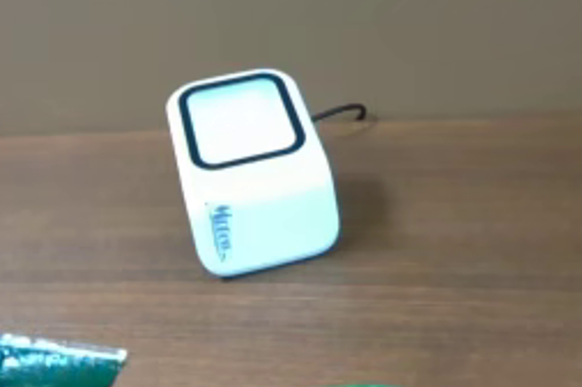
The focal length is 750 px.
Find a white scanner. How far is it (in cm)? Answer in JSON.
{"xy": [247, 146], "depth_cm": 45.7}
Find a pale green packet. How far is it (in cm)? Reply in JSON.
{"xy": [37, 378], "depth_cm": 38.4}
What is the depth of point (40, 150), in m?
0.67
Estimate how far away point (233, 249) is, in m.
0.44
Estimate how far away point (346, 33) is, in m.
0.61
